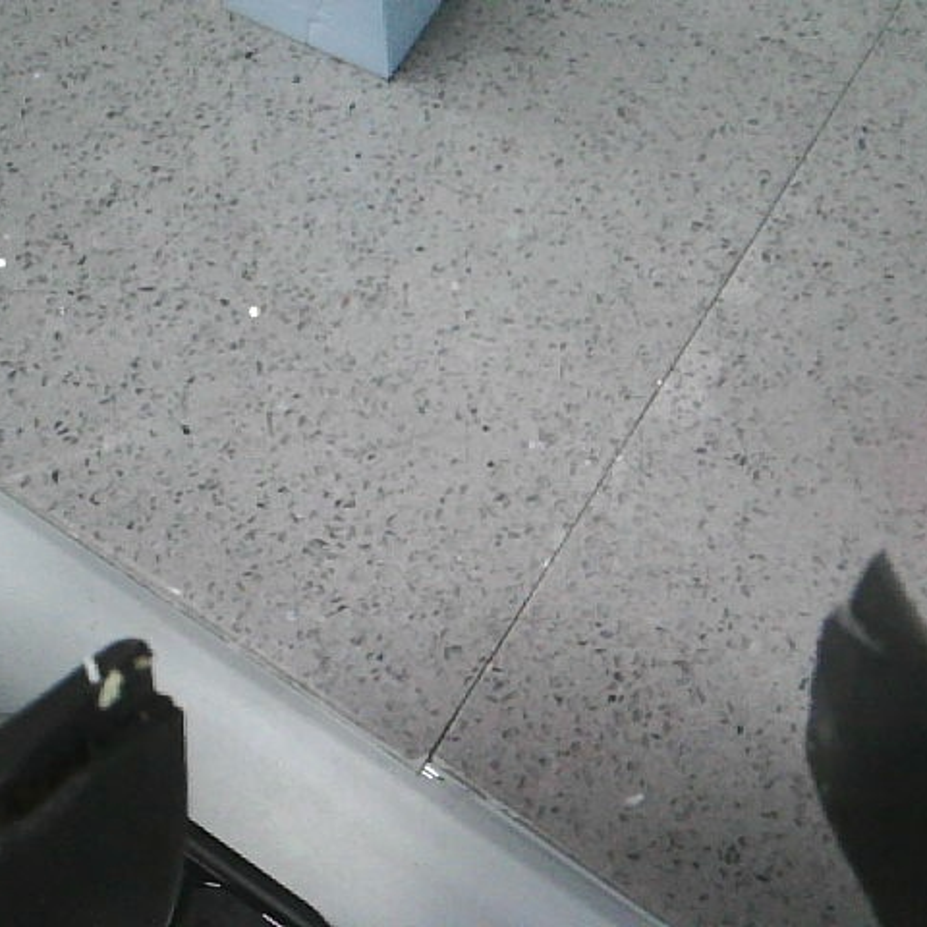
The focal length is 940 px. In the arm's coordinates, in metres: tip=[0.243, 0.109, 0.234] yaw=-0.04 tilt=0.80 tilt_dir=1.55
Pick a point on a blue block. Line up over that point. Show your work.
Blue block: at (371, 33)
Where the gripper would land: (498, 792)
Error right in the image ≈ -0.031 m
Error up in the image ≈ 0.212 m
Image right, in the arm's axes = (cos(yaw), sin(yaw)) = (cos(-0.04), sin(-0.04)) = (0.999, -0.040)
Image up, in the arm's axes = (-sin(yaw), cos(yaw)) = (0.040, 0.999)
Move = error right * image right + error up * image up = -0.031 * (0.999, -0.040) + 0.212 * (0.040, 0.999) = (-0.022, 0.213) m
New position = tip + move = (0.243, 0.109) + (-0.022, 0.213) = (0.221, 0.322) m
Length of the move = sqrt((-0.022)^2 + 0.213^2) = 0.214 m
Already lined up (within 0.02 m)? 0.214 >= 0.02, so no
